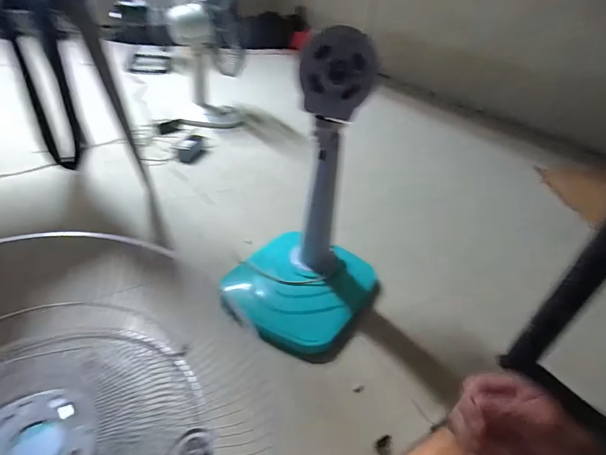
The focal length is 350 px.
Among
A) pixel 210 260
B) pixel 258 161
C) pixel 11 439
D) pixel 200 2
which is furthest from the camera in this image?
pixel 200 2

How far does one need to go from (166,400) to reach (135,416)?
5.0 centimetres

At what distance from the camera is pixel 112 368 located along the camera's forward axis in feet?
1.651

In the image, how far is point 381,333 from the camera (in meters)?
0.666

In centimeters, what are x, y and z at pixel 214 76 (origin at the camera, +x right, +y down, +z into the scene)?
(-36.4, -62.1, 143.4)

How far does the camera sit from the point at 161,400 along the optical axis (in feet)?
1.630

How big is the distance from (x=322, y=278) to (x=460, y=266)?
378 millimetres

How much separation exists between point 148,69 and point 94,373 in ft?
6.950

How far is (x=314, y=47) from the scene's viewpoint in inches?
19.52

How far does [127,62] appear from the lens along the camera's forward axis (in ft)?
6.704

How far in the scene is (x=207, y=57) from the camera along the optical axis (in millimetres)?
1392

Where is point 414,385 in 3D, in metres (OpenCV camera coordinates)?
(0.183, 0.261, 0.576)

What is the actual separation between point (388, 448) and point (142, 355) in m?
0.396

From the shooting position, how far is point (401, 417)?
0.548m

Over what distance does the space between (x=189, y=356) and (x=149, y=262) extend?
0.839 ft

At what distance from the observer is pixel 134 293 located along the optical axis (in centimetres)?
66.0

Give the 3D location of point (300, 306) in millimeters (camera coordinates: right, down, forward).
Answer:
(-4, 152, 666)

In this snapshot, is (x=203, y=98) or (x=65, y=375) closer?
(x=65, y=375)

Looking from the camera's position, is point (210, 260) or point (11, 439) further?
point (210, 260)

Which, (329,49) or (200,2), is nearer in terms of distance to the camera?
(329,49)

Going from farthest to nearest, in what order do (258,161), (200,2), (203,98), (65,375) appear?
(203,98) > (200,2) > (258,161) > (65,375)

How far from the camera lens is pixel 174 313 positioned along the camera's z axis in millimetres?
655

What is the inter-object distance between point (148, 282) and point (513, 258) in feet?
2.451
